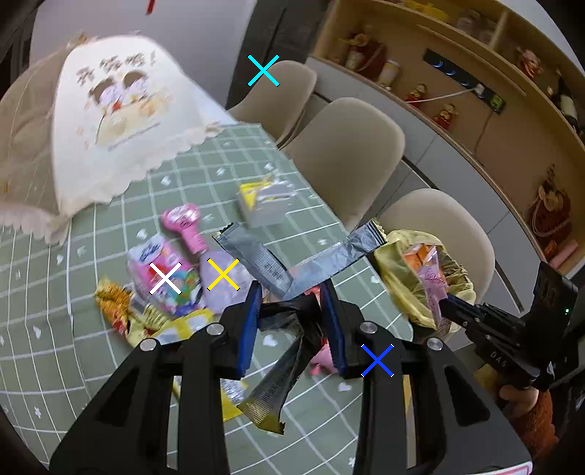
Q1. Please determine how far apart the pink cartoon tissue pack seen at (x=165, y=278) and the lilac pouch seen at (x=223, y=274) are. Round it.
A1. 0.07 meters.

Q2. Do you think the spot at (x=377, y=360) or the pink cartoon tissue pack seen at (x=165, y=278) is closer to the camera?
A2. The spot at (x=377, y=360).

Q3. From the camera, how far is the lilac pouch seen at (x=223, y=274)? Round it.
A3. 0.25 meters.

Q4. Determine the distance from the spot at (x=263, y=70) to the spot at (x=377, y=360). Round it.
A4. 1.75 meters.

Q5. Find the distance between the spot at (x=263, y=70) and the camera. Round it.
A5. 1.30 meters.

